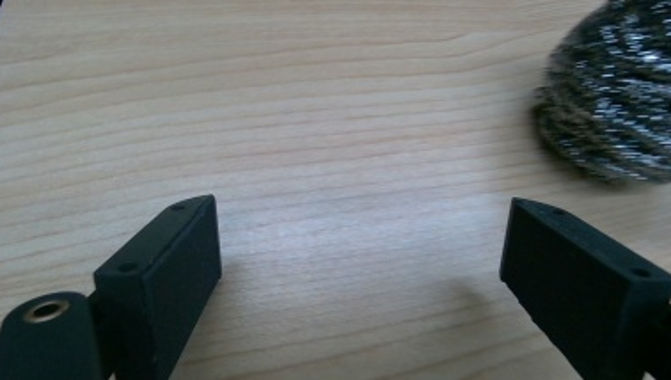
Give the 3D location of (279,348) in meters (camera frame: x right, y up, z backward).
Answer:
(-0.015, -0.041, -0.099)

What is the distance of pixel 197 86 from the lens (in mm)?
140

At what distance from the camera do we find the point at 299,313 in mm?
104

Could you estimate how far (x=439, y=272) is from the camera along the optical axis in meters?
0.113

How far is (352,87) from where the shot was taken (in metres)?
0.147

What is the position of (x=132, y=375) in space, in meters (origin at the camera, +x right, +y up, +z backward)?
(-0.035, -0.032, -0.064)

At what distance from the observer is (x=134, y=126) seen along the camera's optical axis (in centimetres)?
12.9

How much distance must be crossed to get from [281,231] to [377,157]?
4.2 cm

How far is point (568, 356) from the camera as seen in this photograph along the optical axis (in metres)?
0.072

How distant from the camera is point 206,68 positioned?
0.145 m

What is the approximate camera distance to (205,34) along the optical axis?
6.07 inches

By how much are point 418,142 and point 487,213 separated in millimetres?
33

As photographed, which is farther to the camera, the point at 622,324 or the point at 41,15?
the point at 41,15

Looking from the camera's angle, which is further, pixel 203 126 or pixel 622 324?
pixel 203 126

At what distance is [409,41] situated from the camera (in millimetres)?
162

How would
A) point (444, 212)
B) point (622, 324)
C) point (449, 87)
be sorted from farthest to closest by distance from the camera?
point (449, 87) > point (444, 212) > point (622, 324)

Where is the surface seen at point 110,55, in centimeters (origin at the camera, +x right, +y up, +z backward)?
(-8.5, 5.1, -14.4)

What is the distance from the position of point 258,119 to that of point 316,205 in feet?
0.128

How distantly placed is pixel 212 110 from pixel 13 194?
6.5cm

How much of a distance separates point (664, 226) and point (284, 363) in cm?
12.8

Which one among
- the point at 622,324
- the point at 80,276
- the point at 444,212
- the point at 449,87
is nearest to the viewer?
the point at 622,324

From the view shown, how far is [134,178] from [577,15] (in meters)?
0.202

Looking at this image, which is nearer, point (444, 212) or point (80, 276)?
point (80, 276)
